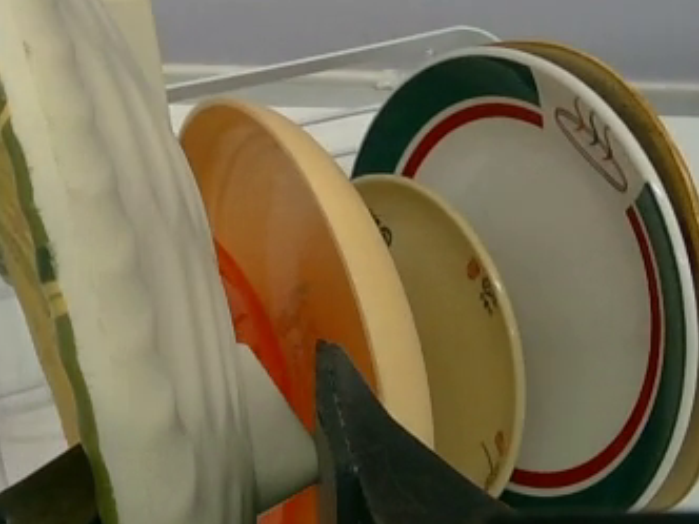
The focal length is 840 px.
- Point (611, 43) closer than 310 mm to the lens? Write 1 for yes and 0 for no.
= 0
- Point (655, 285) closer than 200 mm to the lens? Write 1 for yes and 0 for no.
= 0
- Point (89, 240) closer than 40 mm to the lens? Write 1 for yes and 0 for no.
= 0
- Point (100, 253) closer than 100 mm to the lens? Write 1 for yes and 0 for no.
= 1
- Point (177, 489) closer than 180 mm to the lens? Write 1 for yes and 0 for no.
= 1
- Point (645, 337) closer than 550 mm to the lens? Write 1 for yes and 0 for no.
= 1
